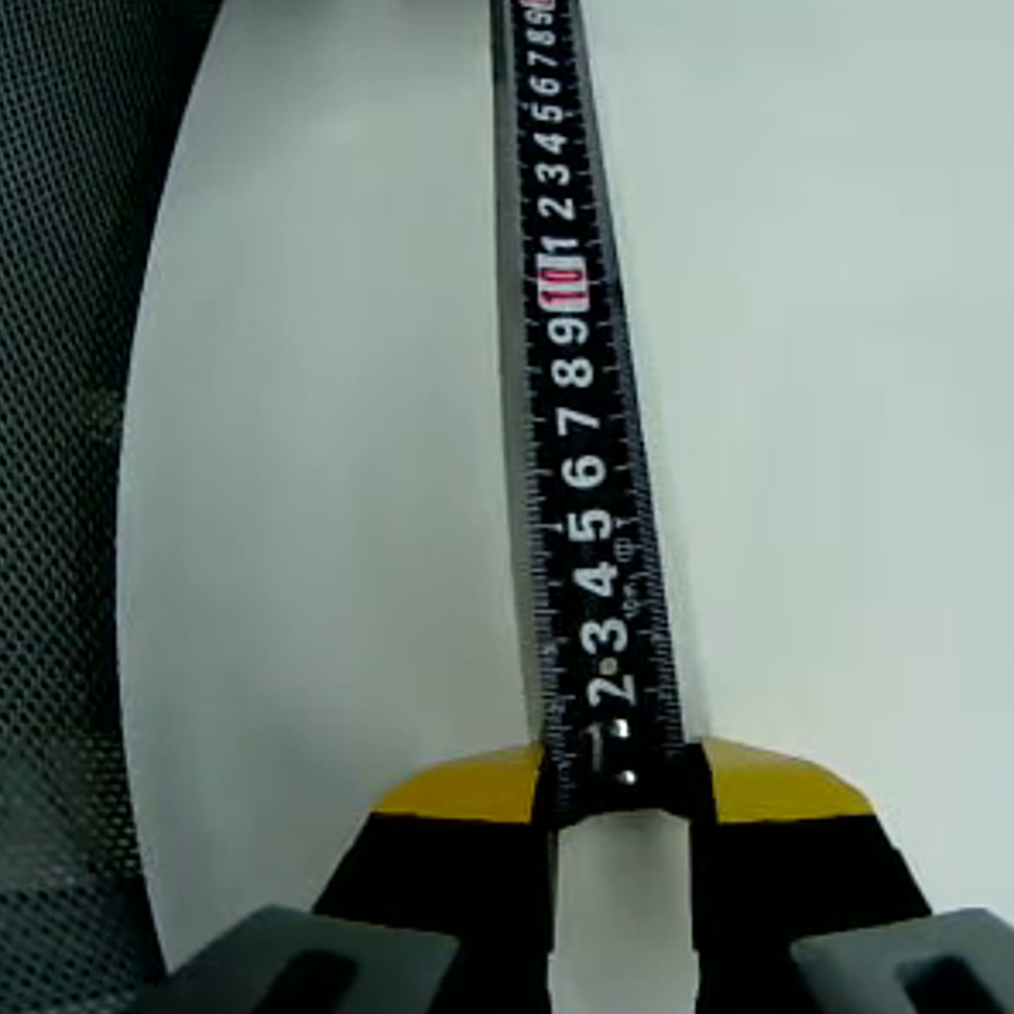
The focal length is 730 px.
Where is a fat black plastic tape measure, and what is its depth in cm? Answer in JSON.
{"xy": [594, 590], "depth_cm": 12.4}
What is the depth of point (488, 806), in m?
0.08
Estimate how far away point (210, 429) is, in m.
0.15
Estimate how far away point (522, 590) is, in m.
0.14
